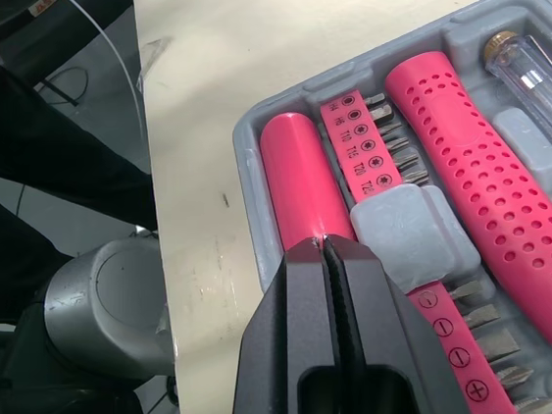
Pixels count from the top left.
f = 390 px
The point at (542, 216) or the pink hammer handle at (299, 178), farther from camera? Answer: The pink hammer handle at (299, 178)
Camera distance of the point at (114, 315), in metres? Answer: 0.229 metres
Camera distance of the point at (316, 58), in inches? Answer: 7.4 inches
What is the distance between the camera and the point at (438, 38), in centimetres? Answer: 14.3 centimetres
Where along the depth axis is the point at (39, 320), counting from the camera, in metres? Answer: 0.243 metres
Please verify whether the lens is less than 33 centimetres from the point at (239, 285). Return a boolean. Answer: True
